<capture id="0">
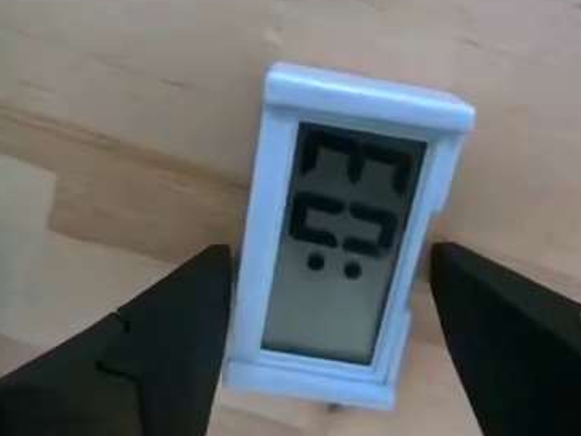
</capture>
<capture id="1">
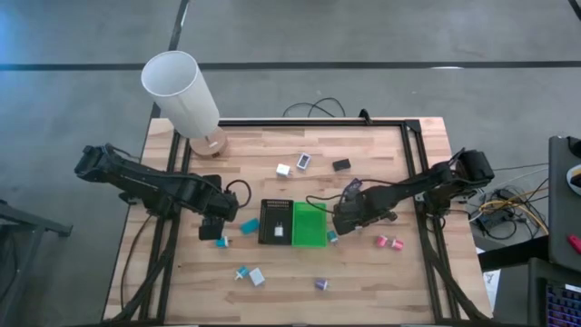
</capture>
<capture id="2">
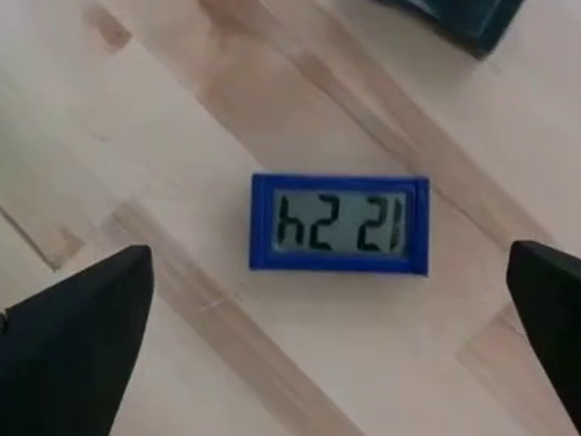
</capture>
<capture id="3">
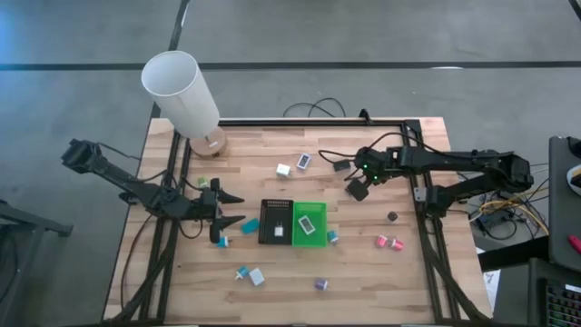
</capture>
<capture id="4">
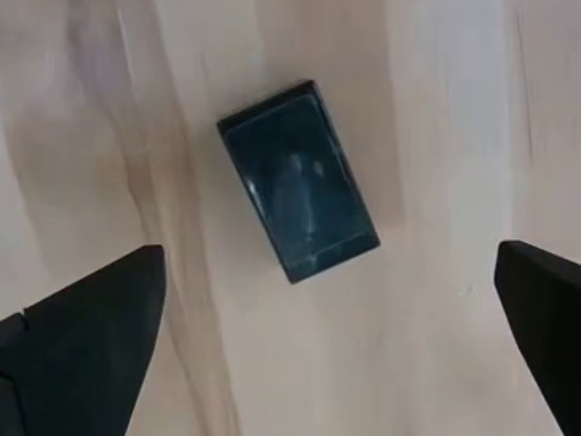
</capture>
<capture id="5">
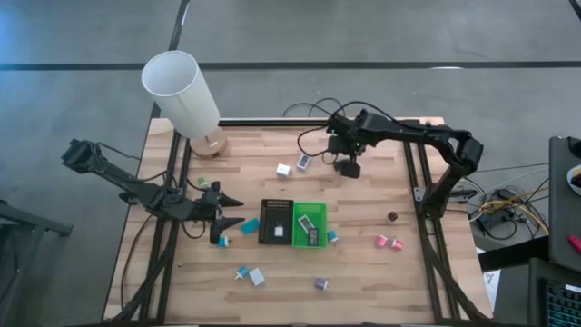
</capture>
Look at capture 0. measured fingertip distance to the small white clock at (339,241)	1.8 centimeters
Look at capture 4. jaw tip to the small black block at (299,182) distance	6.3 centimeters
